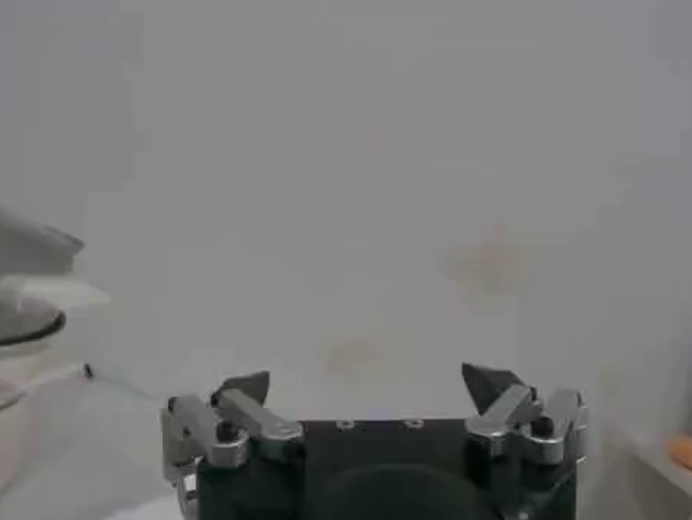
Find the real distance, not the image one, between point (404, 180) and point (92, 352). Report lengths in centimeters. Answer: Looks like 52.7 centimeters.
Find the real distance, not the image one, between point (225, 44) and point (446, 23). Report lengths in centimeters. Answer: Looks like 32.4 centimeters.
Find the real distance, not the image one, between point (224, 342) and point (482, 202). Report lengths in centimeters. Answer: Looks like 42.0 centimeters.
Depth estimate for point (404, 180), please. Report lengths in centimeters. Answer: I'd estimate 67.3 centimeters.
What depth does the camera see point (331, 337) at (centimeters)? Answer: It's about 67.5 centimeters away.
